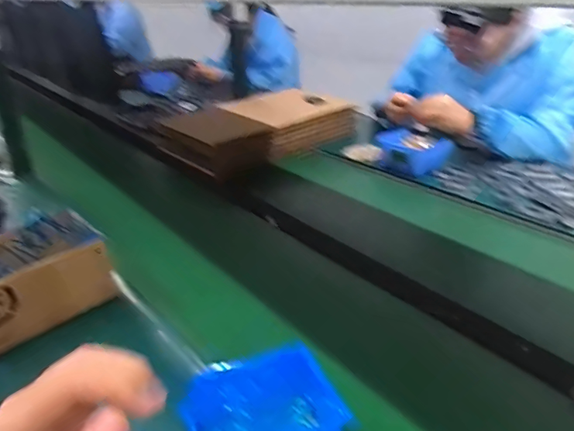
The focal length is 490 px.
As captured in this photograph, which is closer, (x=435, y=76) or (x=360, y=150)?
(x=360, y=150)

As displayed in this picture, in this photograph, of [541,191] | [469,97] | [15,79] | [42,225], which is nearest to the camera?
[42,225]

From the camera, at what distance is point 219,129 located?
140.1 cm

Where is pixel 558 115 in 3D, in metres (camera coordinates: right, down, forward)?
(0.641, -0.238, 1.202)

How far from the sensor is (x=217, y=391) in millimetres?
489

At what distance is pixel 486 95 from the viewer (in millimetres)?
1309

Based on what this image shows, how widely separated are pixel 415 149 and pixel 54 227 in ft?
2.557

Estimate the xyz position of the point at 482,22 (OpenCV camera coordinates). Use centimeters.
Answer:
(42.9, -42.5, 110.8)

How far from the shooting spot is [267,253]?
94.6cm

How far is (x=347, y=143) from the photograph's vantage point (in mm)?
1331

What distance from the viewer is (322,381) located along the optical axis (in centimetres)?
48.8

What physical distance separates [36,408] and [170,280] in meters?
0.689

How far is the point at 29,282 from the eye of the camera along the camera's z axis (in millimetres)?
623

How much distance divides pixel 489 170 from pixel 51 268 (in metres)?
0.910

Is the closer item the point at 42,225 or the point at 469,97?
the point at 42,225

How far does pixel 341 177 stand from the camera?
47.25 inches

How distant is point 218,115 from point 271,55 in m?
0.802

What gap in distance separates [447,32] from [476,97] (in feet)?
0.663

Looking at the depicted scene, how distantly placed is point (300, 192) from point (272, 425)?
2.722 feet

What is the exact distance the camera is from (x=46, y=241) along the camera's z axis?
77.0cm

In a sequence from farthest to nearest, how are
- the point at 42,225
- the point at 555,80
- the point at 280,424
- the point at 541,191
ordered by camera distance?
the point at 555,80 > the point at 541,191 > the point at 42,225 > the point at 280,424

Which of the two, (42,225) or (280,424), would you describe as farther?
(42,225)

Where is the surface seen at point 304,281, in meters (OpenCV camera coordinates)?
(0.034, 0.132, 0.973)
